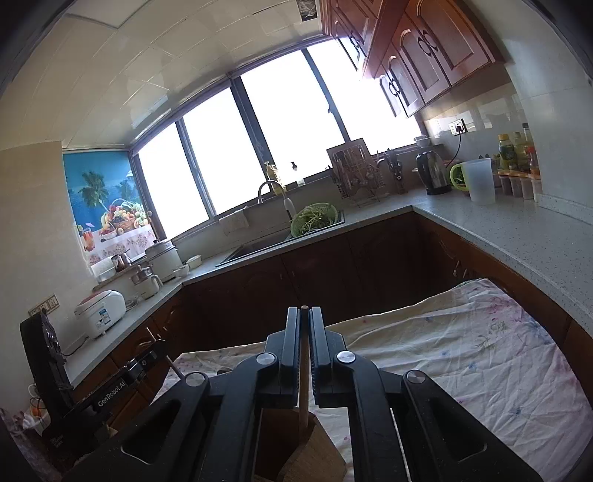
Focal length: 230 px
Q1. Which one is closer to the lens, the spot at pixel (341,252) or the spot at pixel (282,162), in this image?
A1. spot at pixel (341,252)

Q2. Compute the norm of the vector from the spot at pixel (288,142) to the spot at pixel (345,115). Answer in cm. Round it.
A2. 51

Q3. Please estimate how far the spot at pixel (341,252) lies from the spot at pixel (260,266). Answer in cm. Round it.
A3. 44

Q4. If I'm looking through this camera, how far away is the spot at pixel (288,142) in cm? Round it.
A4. 168

